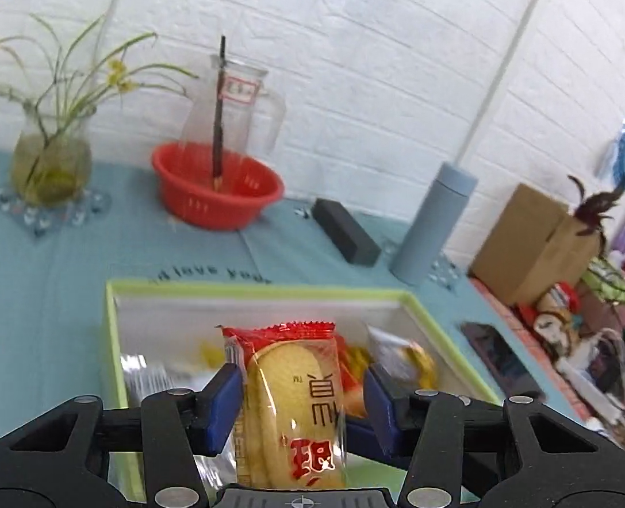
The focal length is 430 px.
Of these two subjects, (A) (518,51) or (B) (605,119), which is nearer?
(A) (518,51)

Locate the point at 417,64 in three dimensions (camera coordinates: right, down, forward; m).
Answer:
(0.181, -0.331, 0.678)

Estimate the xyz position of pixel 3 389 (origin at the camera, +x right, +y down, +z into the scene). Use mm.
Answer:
(-234, 99, 249)

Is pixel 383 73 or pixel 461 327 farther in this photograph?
pixel 383 73

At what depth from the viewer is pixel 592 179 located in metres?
1.012

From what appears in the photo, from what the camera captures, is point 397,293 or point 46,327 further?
point 397,293

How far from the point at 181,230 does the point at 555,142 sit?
0.862 m

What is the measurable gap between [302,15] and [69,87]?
349 millimetres

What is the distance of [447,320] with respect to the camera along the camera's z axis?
1.943 feet

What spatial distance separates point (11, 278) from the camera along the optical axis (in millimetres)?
340

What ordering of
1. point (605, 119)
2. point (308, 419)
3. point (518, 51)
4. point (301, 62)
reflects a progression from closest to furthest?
point (308, 419), point (301, 62), point (518, 51), point (605, 119)

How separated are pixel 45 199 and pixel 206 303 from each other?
0.979ft

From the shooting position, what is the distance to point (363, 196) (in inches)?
31.77

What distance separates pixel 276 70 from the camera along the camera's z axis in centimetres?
61.4

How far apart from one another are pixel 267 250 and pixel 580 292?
33.22 inches

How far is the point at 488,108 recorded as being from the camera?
2.524 feet

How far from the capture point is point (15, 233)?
39.6 centimetres

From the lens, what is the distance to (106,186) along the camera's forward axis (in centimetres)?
54.9

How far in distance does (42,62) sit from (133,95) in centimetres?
15.1

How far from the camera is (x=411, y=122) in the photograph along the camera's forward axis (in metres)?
0.745

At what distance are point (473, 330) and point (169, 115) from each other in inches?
21.66

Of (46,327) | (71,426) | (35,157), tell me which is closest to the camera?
(71,426)

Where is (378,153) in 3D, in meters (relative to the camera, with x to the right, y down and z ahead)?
(0.120, -0.185, 0.762)
